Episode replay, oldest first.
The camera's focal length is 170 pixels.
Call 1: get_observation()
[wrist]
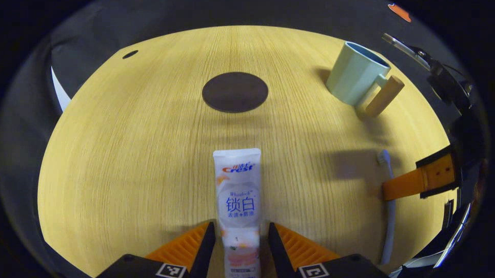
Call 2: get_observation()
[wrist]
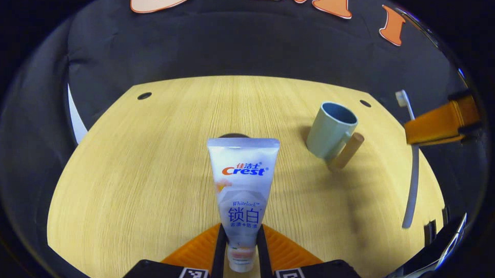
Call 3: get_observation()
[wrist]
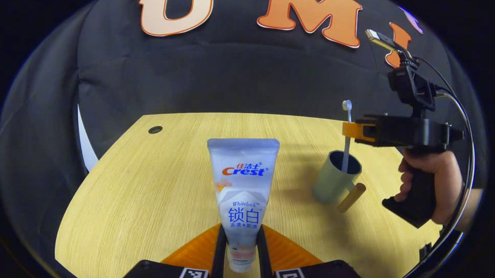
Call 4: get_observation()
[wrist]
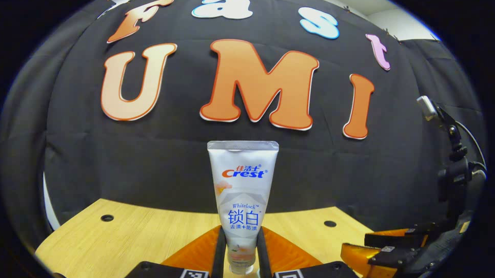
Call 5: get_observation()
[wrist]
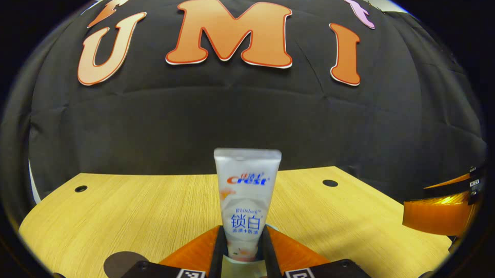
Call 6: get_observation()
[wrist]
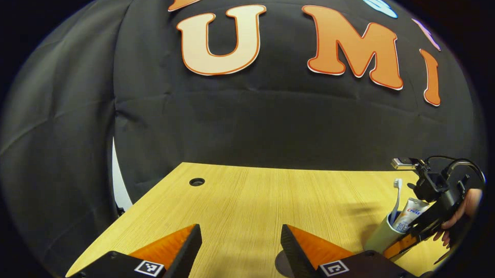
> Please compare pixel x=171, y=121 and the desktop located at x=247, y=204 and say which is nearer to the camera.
The desktop located at x=247, y=204, it seems.
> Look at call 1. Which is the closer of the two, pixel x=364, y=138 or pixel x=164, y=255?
Pixel x=164, y=255.
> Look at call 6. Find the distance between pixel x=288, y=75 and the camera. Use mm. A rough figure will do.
Looks like 496 mm.
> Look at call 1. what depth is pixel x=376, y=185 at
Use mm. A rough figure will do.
About 145 mm.
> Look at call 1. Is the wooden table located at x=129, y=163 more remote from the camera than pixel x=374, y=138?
No.
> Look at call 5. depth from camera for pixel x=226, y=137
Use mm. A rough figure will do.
Roughly 518 mm from the viewpoint.
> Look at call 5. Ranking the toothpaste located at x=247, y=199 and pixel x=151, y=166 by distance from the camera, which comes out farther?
Pixel x=151, y=166, I'd say.
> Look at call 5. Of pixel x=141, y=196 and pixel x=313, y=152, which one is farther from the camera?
pixel x=313, y=152
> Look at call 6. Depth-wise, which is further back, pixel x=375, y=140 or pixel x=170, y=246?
The farther one is pixel x=375, y=140.
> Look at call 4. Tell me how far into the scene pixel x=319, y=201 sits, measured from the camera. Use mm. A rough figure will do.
Looks like 630 mm.
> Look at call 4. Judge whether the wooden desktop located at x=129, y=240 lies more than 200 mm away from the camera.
Yes.
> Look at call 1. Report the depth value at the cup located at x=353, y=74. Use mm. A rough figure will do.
Somewhere near 168 mm.
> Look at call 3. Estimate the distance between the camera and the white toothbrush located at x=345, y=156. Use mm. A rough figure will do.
About 269 mm.
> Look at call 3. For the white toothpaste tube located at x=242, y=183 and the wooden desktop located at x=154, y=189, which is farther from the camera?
I'd go with the wooden desktop.
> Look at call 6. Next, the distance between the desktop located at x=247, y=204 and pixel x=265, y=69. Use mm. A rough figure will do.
Roughly 494 mm.
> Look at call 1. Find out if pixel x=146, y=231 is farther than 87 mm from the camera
Yes.
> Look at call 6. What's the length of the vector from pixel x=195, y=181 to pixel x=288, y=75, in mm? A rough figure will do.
About 544 mm, straight-line.
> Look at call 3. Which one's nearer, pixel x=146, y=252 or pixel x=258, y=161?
It looks like pixel x=258, y=161 is nearer.
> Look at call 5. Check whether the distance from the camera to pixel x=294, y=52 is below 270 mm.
No.
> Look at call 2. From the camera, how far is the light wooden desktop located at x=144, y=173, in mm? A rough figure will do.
Maybe 248 mm.
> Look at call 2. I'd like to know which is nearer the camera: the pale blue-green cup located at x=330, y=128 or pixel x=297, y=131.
It's the pale blue-green cup located at x=330, y=128.
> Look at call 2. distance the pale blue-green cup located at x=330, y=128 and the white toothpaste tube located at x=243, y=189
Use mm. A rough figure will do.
Somewhere around 213 mm.
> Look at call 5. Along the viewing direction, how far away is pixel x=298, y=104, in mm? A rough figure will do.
Estimated at 522 mm.
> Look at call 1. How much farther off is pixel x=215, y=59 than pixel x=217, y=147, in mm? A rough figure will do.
Roughly 104 mm.
